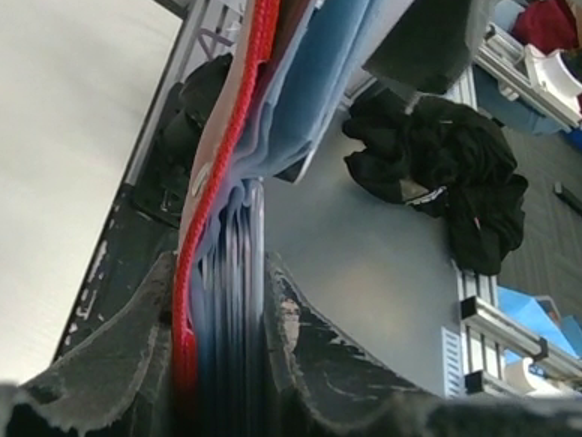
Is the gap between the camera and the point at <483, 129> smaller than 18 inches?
no
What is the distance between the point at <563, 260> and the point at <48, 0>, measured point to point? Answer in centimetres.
299.9 centimetres
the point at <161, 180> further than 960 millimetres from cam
no
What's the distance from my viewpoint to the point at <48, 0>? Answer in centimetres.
70.9 centimetres
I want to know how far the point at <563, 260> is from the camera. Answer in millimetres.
3229 millimetres
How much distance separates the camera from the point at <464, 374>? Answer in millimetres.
874 millimetres
